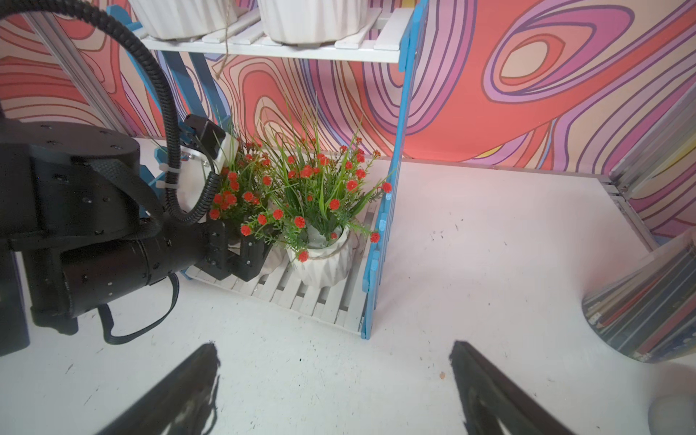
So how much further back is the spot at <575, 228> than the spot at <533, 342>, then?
10.8 cm
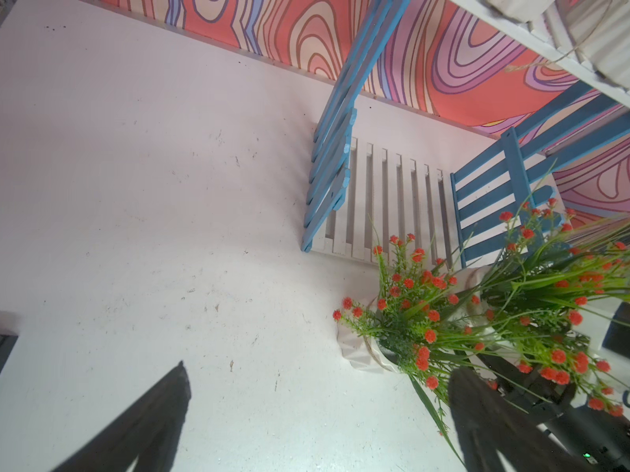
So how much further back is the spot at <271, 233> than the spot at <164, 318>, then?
7.6 cm
